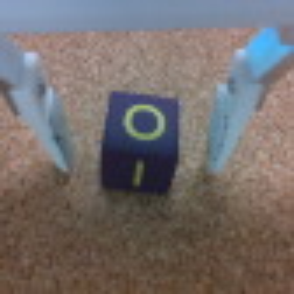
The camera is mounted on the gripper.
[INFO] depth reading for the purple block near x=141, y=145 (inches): 6.3
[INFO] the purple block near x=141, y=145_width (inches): 1.3
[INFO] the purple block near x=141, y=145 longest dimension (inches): 1.8
